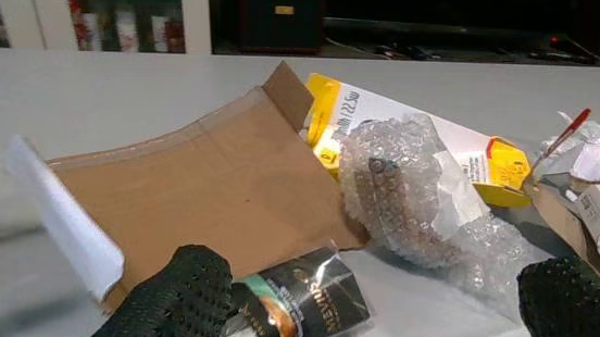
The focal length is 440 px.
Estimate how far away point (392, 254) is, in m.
0.28
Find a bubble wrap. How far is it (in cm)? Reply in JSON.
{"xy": [414, 200], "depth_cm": 23.4}
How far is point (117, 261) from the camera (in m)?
0.16
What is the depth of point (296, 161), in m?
0.30
